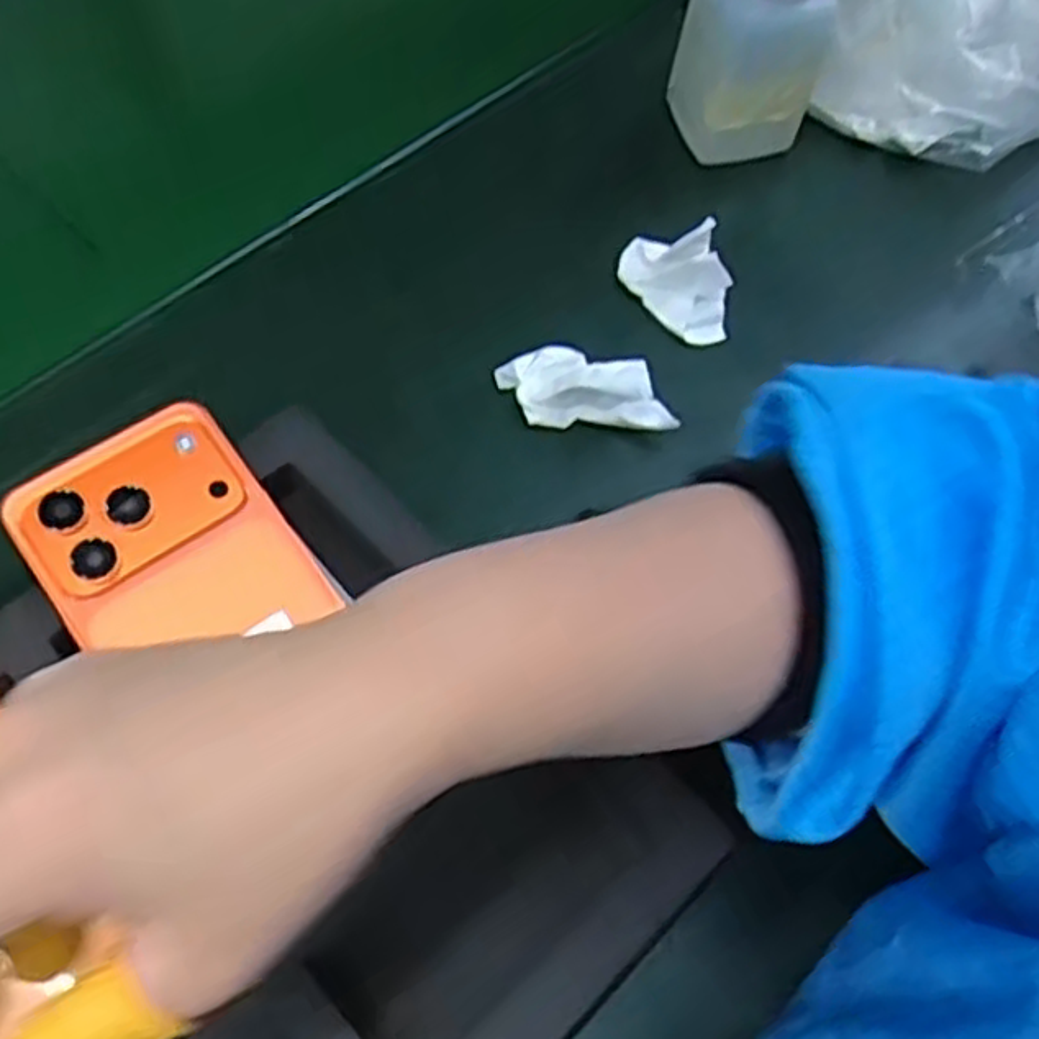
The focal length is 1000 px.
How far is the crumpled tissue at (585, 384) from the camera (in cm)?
40.8
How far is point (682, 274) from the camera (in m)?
0.420
